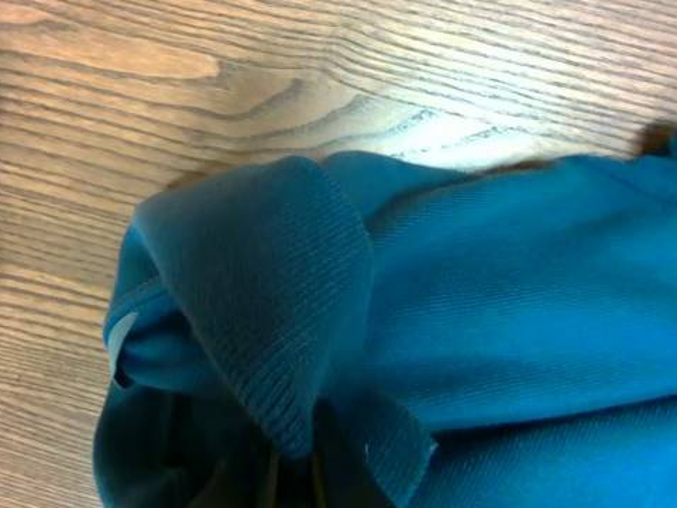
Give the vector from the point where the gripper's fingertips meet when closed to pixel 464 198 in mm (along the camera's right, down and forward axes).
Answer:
(64, -58, 111)

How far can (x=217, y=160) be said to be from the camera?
21.7 centimetres

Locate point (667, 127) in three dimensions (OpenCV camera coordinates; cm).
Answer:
(15.2, -5.9, 22.6)

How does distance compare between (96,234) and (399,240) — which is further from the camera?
(96,234)

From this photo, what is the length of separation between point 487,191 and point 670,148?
0.091 meters

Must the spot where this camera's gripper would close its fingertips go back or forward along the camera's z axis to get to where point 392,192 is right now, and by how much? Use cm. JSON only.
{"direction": "forward", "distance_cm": 11.6}

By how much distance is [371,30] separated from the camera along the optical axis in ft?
0.695

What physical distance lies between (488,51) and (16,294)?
26.1cm

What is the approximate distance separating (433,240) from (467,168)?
47 mm

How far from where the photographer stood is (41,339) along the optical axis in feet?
0.741

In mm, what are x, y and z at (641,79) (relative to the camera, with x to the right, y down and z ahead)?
(138, -80, 222)

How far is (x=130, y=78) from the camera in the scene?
0.209 m

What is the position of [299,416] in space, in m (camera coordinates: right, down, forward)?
(-0.007, 0.029, 0.081)

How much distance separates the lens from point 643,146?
0.227m

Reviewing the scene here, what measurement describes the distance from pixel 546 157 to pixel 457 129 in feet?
0.145

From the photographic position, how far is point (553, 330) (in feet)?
0.644

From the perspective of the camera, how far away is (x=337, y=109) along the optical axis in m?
0.216

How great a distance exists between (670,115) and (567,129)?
0.047 m

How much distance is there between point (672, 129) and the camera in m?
0.226

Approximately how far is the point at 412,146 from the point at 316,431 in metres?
0.171

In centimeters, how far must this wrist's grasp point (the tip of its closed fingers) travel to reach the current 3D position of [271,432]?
1.9

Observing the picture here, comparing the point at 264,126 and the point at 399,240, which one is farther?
the point at 264,126

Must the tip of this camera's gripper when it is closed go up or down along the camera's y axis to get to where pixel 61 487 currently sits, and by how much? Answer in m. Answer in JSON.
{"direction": "down", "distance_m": 0.096}

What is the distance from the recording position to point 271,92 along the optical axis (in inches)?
8.41
